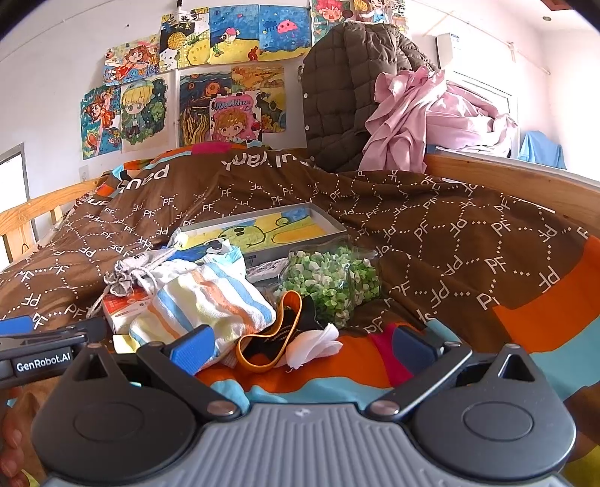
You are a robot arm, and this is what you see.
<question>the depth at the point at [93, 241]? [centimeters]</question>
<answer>About 49.7 cm.</answer>
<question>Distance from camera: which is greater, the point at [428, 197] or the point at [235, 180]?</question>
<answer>The point at [235, 180].</answer>
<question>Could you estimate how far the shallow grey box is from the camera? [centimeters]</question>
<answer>About 59.8 cm.</answer>
